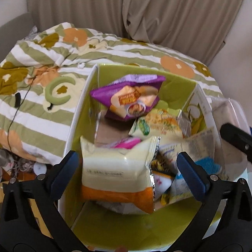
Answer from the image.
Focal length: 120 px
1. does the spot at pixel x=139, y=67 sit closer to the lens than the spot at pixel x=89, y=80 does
no
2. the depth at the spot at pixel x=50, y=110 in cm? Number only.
48.8
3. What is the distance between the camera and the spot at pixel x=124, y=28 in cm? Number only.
89.1
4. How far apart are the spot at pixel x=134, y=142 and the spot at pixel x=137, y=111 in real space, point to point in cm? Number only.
5.9
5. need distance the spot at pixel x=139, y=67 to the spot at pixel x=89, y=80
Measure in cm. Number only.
11.0
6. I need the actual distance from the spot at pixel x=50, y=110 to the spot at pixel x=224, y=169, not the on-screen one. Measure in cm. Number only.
64.5
